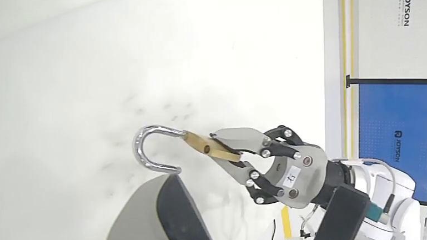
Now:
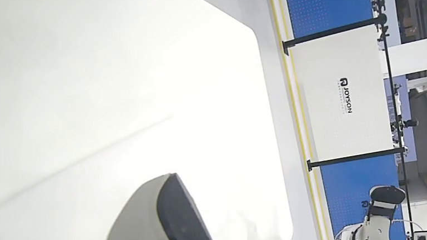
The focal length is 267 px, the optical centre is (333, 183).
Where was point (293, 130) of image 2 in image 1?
[337, 36]
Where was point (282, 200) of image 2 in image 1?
[320, 118]
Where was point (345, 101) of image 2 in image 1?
[404, 11]
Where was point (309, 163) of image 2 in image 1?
[348, 79]
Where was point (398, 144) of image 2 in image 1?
out of view
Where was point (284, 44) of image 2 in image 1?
out of view
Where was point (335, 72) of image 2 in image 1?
out of view
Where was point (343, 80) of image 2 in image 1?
out of view
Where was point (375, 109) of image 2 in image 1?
out of view
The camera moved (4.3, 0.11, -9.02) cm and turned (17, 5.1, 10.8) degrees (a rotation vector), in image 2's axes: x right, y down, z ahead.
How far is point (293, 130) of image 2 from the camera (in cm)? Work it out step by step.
In image 1: (337, 36)
Lens distortion: small
Without the rotation = (337, 36) rotated by (-17, -5.1, -10.8) degrees = (296, 130)
Disparity in x = 296 - 293 = 3 px, too small to triangulate
Depth by eye: about 292.1 cm
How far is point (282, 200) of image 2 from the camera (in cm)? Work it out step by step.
In image 1: (320, 118)
Lens distortion: small
Without the rotation = (320, 118) rotated by (-17, -5.1, -10.8) degrees = (292, 204)
Disparity in x = 292 - 282 = 10 px
Pixels from centre = 292 - 333 = -41 px
Depth = (focal length * move right - pixels from centre * move ahead) / disparity = (267 * 4.3 - (-41) * (-9.02)) / 10 = (1148.1 - 369.82) / 10 = 778.28 / 10 = 77.8 cm
